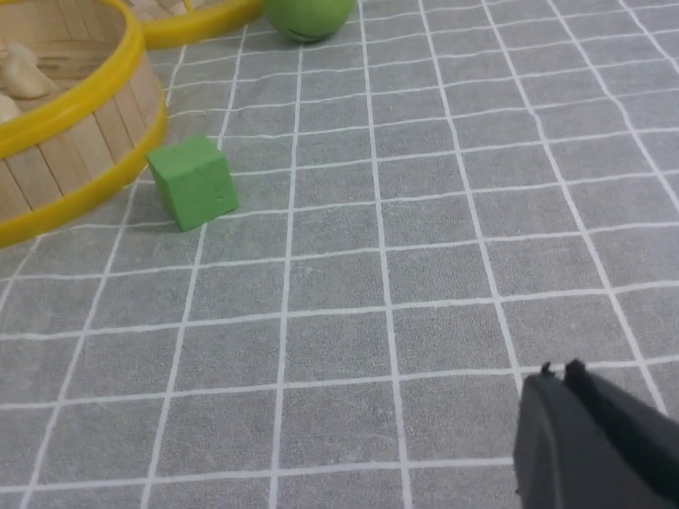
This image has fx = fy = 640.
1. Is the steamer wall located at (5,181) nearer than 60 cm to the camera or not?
Yes
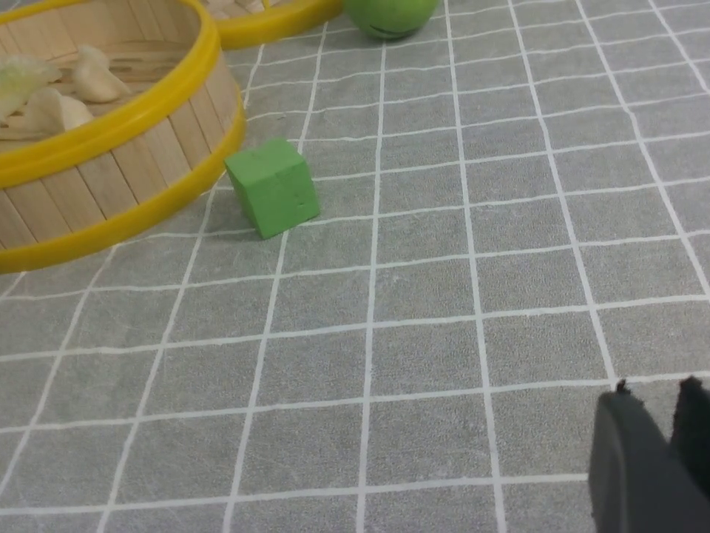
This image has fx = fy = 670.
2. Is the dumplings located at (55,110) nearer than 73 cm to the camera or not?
Yes
